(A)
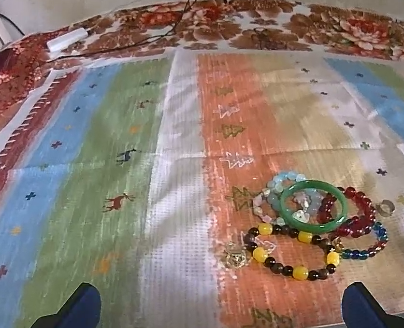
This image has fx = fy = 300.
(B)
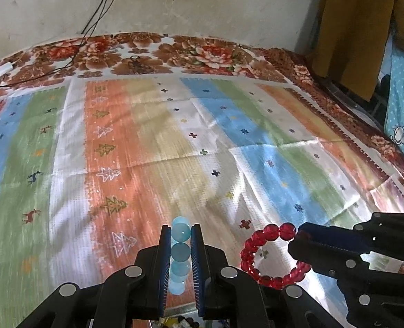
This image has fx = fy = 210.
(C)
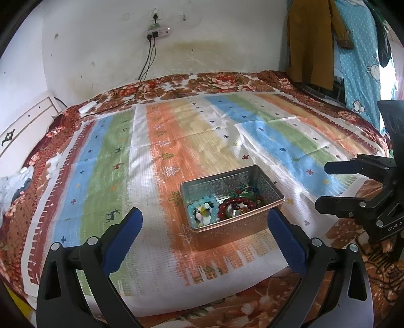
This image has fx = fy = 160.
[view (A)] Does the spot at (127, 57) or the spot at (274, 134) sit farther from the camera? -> the spot at (127, 57)
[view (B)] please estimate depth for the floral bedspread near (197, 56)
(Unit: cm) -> 86.4cm
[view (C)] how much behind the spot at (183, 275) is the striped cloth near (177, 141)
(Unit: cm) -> 28.2cm
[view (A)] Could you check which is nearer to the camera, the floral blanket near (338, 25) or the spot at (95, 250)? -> the spot at (95, 250)
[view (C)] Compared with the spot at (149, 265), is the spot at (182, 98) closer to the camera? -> no
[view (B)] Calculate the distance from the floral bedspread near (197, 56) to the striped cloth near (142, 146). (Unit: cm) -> 64.4cm
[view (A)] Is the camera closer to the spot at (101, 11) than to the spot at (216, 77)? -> no
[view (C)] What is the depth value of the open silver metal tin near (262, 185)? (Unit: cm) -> 25.4cm
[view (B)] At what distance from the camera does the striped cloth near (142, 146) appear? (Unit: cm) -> 41.0cm
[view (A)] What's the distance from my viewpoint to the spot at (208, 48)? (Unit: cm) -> 73.6cm
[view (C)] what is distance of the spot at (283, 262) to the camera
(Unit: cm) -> 18.2cm
